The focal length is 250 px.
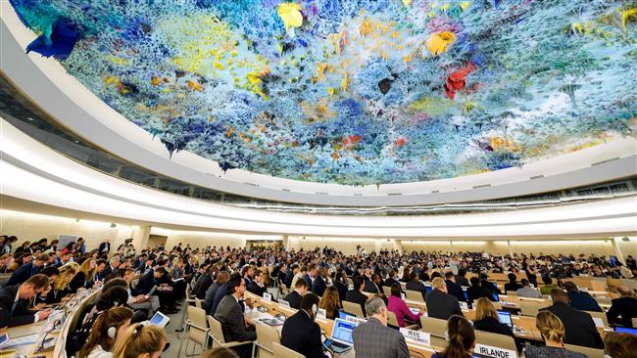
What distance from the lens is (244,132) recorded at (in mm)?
8258

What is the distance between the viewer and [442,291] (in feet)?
15.1

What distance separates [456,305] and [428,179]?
9.47 m

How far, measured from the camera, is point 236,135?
843cm

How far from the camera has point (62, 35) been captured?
4559 mm

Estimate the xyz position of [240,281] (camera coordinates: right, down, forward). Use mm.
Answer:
(-1317, 1732, 4277)

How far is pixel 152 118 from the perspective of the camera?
24.3ft

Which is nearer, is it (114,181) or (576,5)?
(576,5)

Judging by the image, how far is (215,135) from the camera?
8.41 metres

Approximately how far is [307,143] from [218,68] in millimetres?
4042

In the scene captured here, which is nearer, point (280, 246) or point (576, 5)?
point (576, 5)

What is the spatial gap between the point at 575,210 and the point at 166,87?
54.4 feet

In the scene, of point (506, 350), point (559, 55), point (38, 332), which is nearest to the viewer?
point (506, 350)

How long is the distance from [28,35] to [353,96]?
628 centimetres

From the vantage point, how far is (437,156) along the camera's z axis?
978cm

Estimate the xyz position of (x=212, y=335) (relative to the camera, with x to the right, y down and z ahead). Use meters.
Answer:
(-1.49, 2.20, 3.55)

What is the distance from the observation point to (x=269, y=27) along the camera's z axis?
468 cm

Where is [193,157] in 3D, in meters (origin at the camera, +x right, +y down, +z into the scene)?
(-5.27, -0.89, 10.67)

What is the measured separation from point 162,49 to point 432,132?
747 centimetres

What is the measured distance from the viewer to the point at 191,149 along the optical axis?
31.8ft

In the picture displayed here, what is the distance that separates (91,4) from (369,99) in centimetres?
563

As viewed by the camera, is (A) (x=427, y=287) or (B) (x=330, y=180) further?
(B) (x=330, y=180)

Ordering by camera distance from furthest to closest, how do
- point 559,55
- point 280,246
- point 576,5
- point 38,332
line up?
point 280,246, point 559,55, point 576,5, point 38,332
